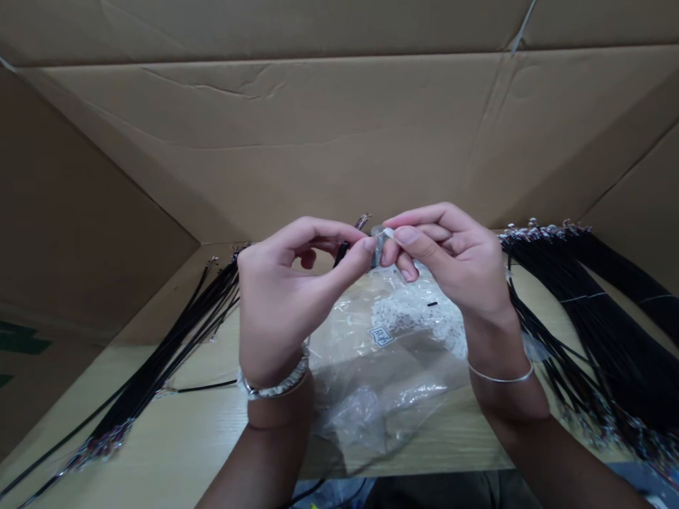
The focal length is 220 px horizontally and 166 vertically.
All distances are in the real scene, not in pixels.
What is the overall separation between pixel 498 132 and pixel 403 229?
461 millimetres

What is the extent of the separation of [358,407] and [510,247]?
0.531 metres

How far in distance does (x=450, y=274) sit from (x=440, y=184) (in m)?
0.463

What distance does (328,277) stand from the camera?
0.450 feet

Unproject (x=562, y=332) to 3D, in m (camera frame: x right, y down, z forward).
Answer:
(0.389, 0.183, 0.333)

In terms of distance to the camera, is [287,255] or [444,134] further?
[444,134]

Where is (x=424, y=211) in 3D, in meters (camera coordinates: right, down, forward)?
(0.057, -0.038, 0.143)

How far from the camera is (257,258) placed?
130 millimetres

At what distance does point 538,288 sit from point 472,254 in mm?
450

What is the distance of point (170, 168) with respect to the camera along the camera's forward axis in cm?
50.0

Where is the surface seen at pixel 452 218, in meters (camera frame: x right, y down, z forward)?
(0.076, -0.032, 0.140)

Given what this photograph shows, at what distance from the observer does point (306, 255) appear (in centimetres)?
19.1

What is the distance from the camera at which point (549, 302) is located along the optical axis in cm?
38.6

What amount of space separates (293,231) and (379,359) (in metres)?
0.339

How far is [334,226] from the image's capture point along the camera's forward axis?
0.481 feet

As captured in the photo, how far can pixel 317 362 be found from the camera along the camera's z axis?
14.45 inches

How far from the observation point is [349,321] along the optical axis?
0.420 metres

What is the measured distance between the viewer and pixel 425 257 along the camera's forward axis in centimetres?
14.2

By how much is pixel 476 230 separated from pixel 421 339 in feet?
1.074
